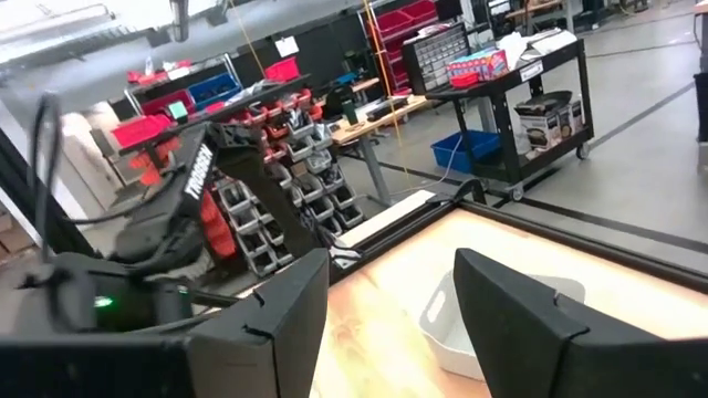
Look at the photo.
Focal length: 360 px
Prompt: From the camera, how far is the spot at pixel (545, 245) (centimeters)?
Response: roughly 67.1 cm

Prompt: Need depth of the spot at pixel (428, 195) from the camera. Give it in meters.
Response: roughly 1.002 m

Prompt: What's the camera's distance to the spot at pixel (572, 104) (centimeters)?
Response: roughly 246.5 cm

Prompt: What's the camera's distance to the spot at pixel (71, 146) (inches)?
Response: roughly 172.7 in

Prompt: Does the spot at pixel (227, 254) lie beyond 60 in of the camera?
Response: yes

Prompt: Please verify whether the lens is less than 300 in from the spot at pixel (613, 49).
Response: yes

